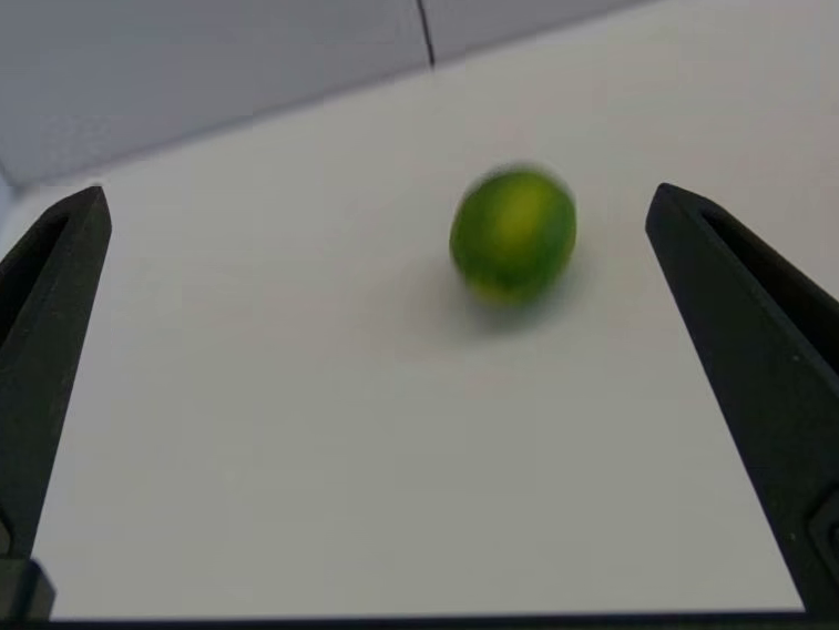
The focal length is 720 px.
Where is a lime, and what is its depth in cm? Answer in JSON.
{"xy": [513, 226], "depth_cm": 36.2}
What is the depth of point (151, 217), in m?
0.570
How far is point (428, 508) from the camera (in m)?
0.324
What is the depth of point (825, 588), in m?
0.077
